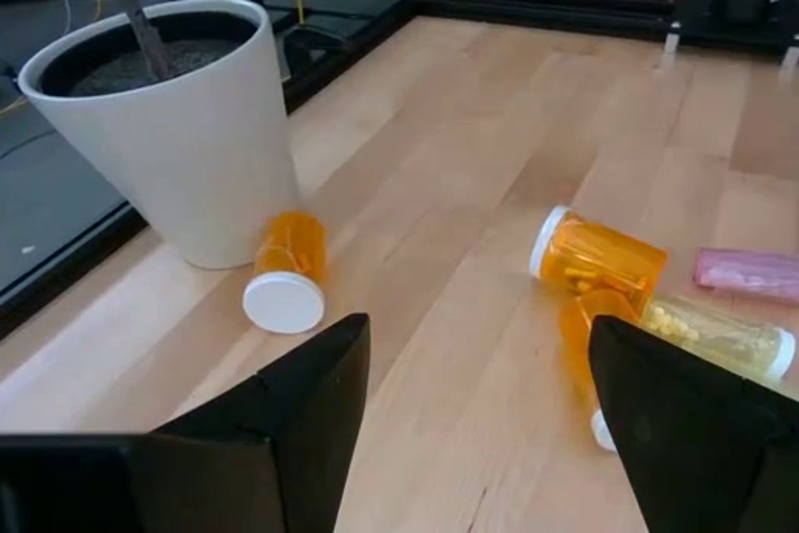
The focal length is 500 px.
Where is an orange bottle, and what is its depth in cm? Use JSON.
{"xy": [282, 297], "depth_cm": 28.4}
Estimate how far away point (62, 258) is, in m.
0.35
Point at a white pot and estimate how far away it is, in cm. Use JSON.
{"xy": [182, 139], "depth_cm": 26.5}
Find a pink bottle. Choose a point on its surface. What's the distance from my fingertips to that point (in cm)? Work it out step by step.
Where the fingertips would meet: pixel (480, 347), depth: about 11.0 cm
Pink bottle: pixel (787, 277), depth: about 27.6 cm
Forward = object depth - fingertip depth = 27.6 - 11.0 = 16.6 cm
Right of the fingertips: about 18.6 cm
Down from the fingertips: about -0.9 cm
Total distance = sqrt(forward^2 + right^2 + down^2) = sqrt(16.6^2 + 18.6^2 + (-0.9)^2) = 24.9 cm
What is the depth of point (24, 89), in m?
0.25
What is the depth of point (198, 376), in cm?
28.8
